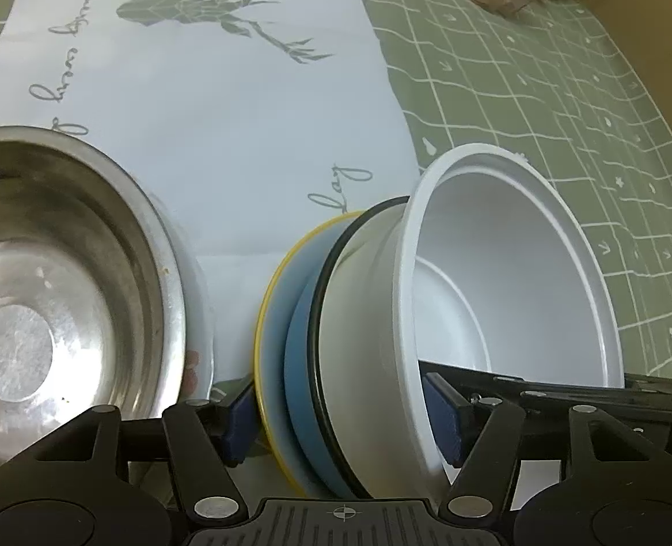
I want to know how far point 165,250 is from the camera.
About 15.3 centimetres
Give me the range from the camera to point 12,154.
About 14.4 centimetres
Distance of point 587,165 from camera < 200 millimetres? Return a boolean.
False
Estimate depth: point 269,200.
About 23.5 centimetres
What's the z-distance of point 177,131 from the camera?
About 23.0 centimetres
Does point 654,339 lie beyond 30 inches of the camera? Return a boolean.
False
